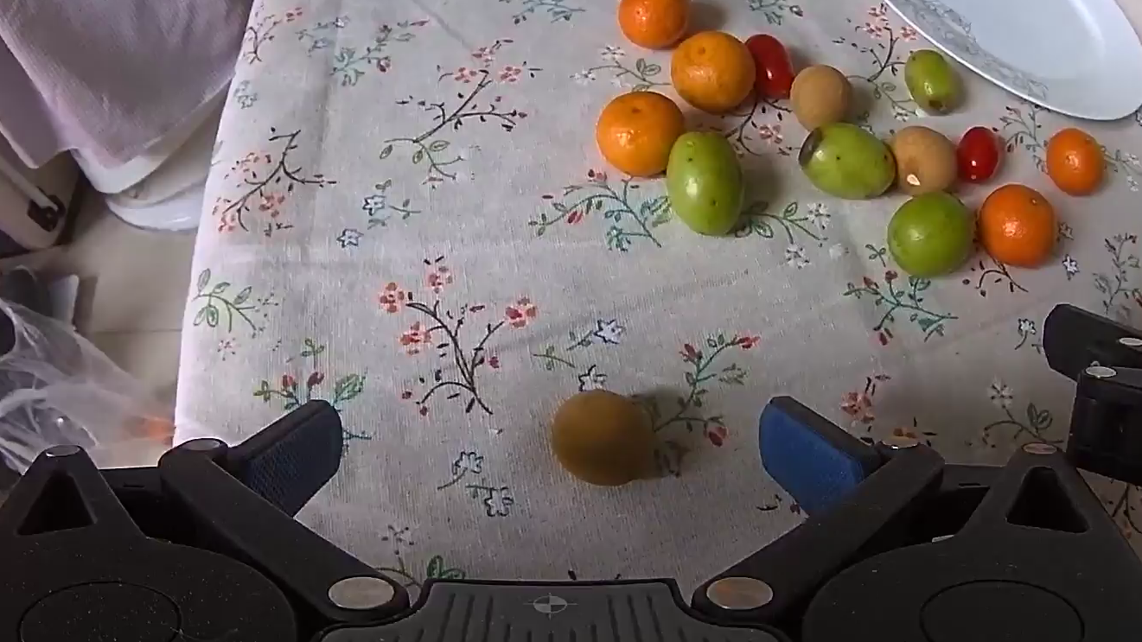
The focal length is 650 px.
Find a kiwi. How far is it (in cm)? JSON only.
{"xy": [603, 437], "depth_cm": 17.1}
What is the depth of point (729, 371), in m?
0.200
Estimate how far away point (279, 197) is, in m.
0.248
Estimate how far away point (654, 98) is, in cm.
23.3
